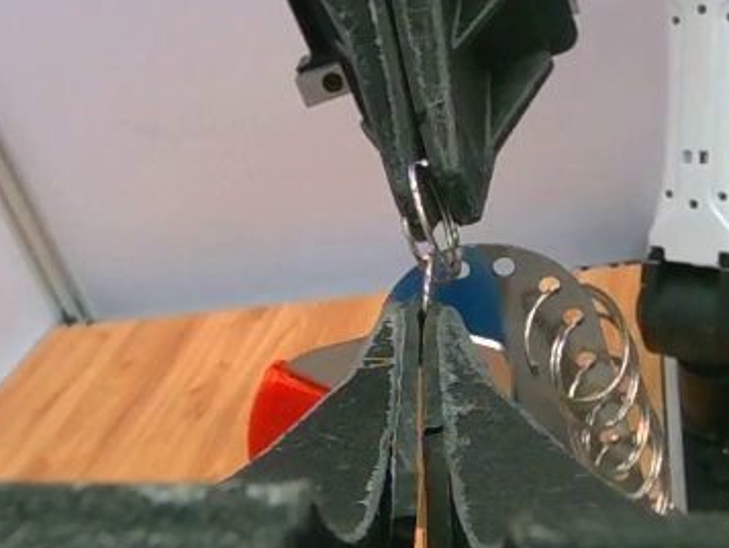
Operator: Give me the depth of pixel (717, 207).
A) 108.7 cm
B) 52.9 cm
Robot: B)
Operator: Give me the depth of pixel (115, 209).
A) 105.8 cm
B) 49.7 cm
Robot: A)
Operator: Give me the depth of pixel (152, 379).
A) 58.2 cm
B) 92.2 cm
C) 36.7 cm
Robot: B)
